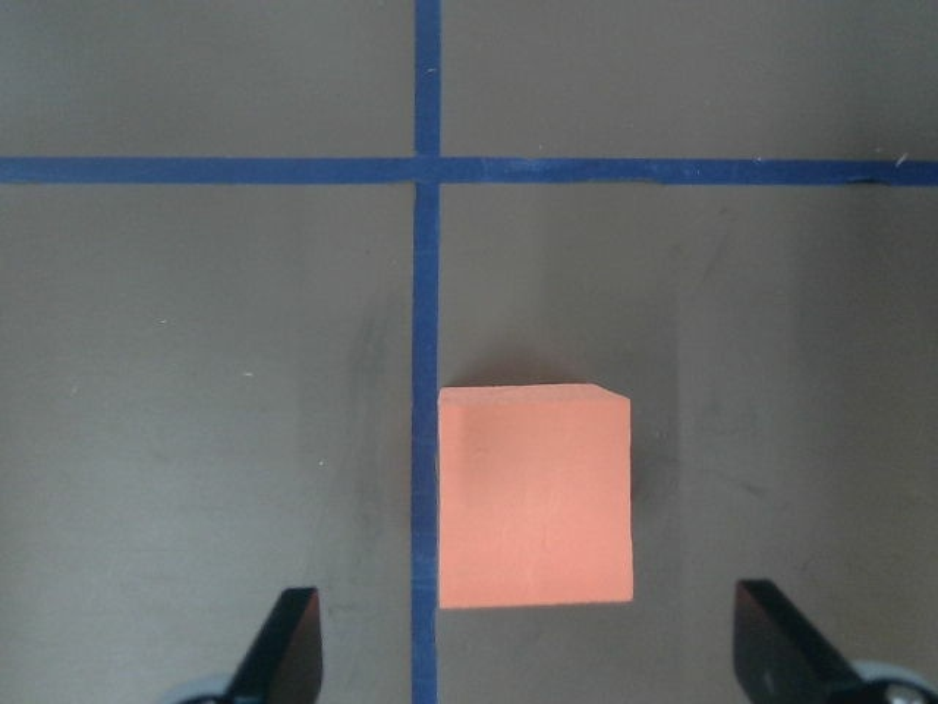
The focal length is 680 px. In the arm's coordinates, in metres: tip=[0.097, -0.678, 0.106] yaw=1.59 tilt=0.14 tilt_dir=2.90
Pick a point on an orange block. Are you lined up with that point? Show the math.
Orange block: at (535, 502)
Spot straight below the gripper: (507, 548)
Error right in the picture ≈ 0.009 m
Error up in the picture ≈ 0.014 m
Picture right, in the arm's axes = (cos(yaw), sin(yaw)) = (cos(1.59), sin(1.59)) = (-0.019, 1.000)
Picture up, in the arm's axes = (-sin(yaw), cos(yaw)) = (-1.000, -0.019)
Move = error right × picture right + error up × picture up = 0.009 × (-0.019, 1.000) + 0.014 × (-1.000, -0.019) = (-0.014, 0.009) m
Target = tip + move = (0.097, -0.678) + (-0.014, 0.009) = (0.083, -0.669) m
Distance to move = √((-0.014)² + 0.009²) = 0.017 m
Lined up (within 0.02 m)? 0.017 < 0.02, so yes
